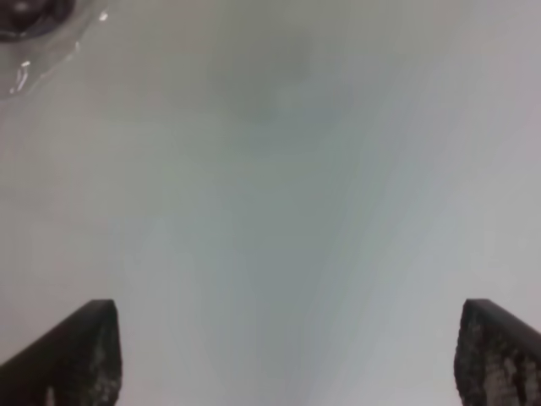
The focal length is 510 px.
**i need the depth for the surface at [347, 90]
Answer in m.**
0.292

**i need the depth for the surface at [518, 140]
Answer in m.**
0.291

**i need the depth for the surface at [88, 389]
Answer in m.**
0.103

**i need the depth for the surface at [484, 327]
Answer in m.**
0.104

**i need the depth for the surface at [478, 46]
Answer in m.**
0.282

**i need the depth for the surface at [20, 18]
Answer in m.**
0.273

